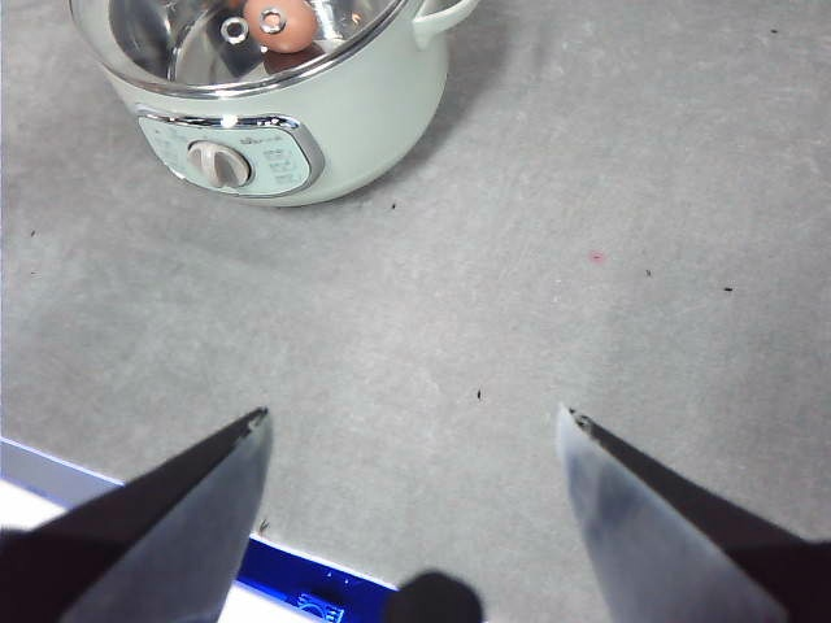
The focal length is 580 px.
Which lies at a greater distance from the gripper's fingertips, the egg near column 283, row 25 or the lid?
the lid
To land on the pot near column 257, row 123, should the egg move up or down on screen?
down
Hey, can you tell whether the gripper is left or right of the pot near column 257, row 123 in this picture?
right
